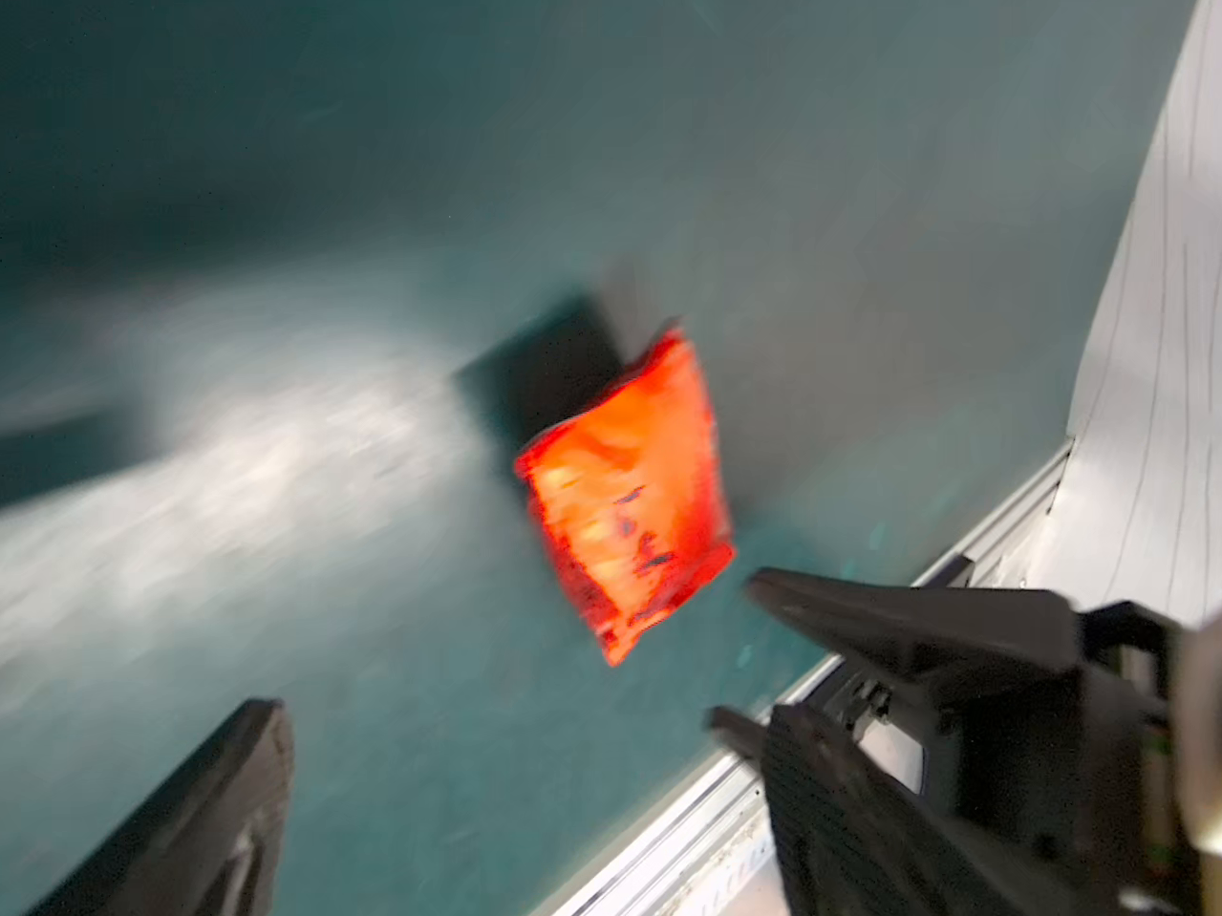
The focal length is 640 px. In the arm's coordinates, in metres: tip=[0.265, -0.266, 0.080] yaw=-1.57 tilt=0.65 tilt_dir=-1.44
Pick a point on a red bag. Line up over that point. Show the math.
Red bag: pixel (620, 474)
Spot straight below the gripper: (347, 514)
Error right in the picture ~ 0.063 m
Error up in the picture ~ -0.002 m
Picture right, in the arm's axes = (cos(yaw), sin(yaw)) = (cos(-1.57), sin(-1.57)) = (0.001, -1.000)
Picture up, in the arm's axes = (-sin(yaw), cos(yaw)) = (1.000, 0.001)
Move = error right * picture right + error up * picture up = 0.063 * (0.001, -1.000) + (-0.002) * (1.000, 0.001) = (-0.002, -0.063) m
Target = tip + move = (0.265, -0.266) + (-0.002, -0.063) = (0.263, -0.329) m
Length of the move = sqrt((-0.002)**2 + (-0.063)**2) = 0.063 m
Lined up before the move (within 0.02 m)? 0.063 >= 0.02, so no
